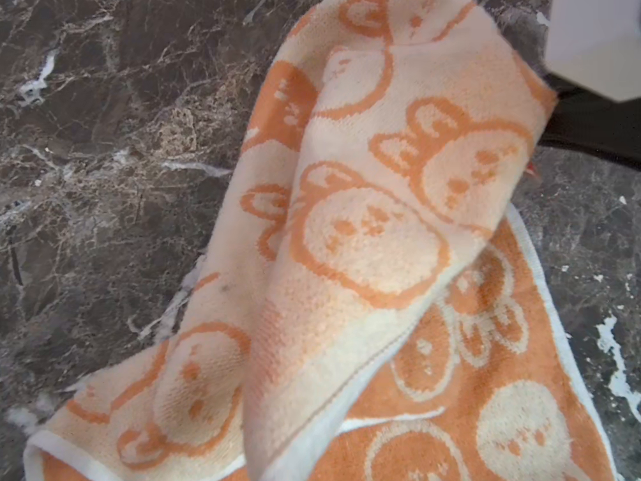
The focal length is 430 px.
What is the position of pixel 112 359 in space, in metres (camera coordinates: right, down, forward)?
(-0.091, 0.048, 0.174)

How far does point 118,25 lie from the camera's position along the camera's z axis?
0.224 metres

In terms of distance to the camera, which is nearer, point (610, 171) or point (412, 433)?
point (412, 433)

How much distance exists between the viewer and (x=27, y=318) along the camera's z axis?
16.9cm

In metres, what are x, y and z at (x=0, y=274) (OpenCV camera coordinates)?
(-0.140, 0.014, 0.172)

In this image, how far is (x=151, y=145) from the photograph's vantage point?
8.22 inches

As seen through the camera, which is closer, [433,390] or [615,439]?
[433,390]

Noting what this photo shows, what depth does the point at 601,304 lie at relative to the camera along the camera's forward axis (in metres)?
0.252

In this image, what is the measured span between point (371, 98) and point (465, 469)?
159mm

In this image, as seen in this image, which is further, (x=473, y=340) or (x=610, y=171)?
(x=610, y=171)

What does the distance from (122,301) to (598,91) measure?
0.177 metres

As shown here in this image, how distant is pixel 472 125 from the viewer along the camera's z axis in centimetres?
17.9

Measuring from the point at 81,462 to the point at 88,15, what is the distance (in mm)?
204

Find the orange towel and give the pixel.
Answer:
(369, 241)

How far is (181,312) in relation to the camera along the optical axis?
0.189 metres

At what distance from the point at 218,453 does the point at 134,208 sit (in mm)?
112

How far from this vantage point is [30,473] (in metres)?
0.147

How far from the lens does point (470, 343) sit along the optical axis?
0.217 meters
